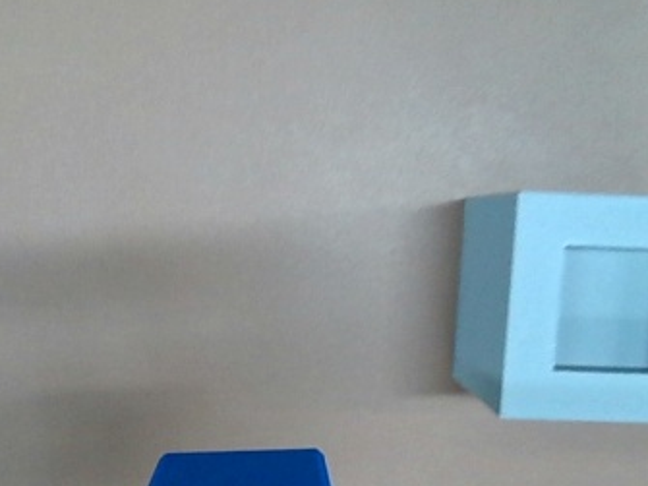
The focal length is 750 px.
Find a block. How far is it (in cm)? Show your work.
Location: (594, 297)
Edges: (594, 421), (603, 197)
Span in the image = sqrt((603 - 594)^2 + (421 - 197)^2) = 224 px
True span ≈ 9.0 cm
Depth = focal length * true span / span in the image = 750 * 9.0 / 224 = 30.1 cm
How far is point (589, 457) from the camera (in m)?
0.39
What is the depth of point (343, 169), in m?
0.36
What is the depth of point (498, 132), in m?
0.36
